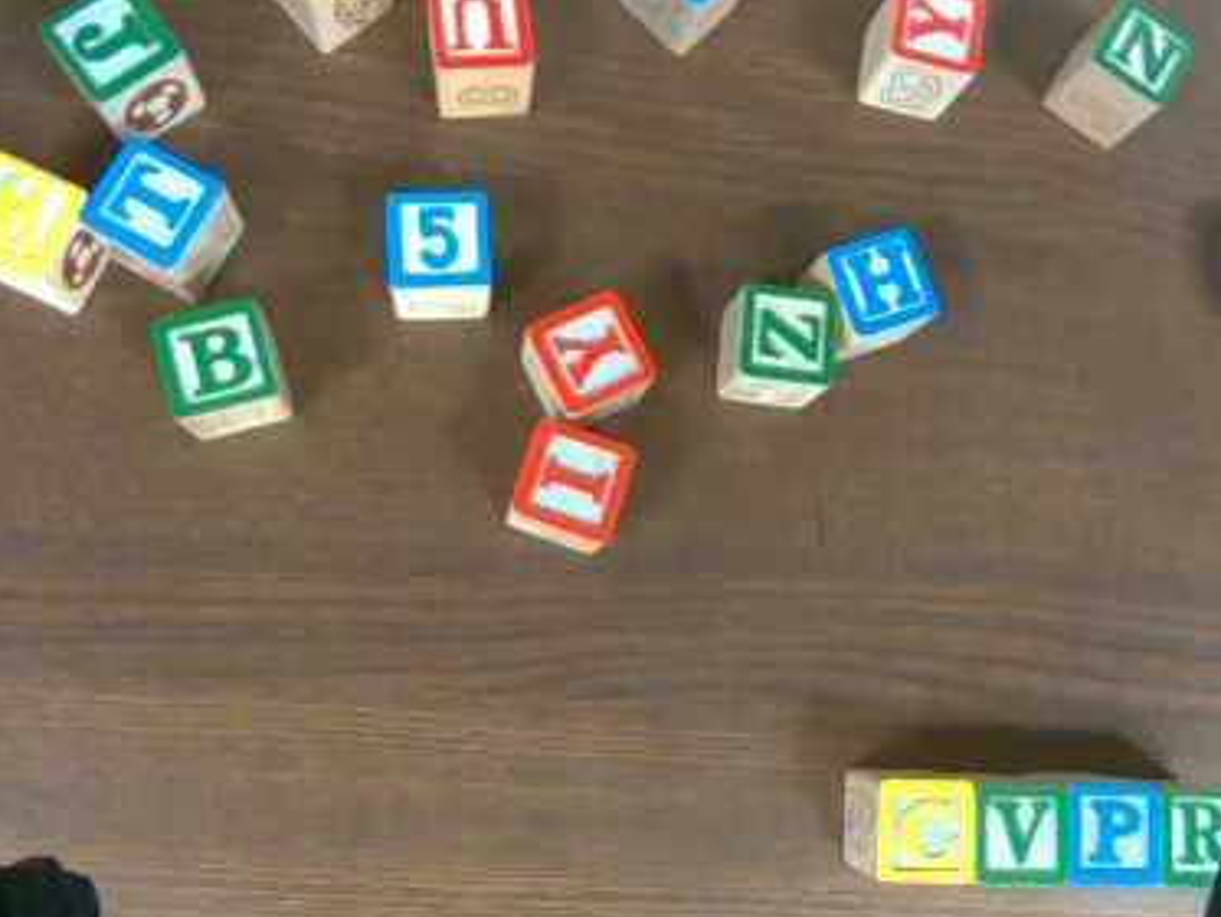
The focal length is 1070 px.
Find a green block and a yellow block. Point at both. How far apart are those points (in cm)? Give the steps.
Green block: at (1022, 830), depth ≈ 31.9 cm
Yellow block: at (928, 807), depth ≈ 31.5 cm
Difference across the image ≈ 3.1 cm
Depth difference = 31.9 − 31.5 = 0.4 cm
Distance = √(difference across the image² + depth difference²) = √(3.1² + 0.4²) = 3.1 cm
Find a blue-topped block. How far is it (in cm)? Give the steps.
Pixel: (1117, 846)
Edge pixels: (1117, 784), (1117, 885)
Apparent size = 885 − 784 = 101 px
True size ≈ 3.1 cm
Depth = focal length × true size ÷ apparent size = 1070 × 3.1 ÷ 101 = 32.8 cm
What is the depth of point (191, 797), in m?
0.316
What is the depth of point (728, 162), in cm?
36.3
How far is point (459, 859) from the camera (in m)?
0.325
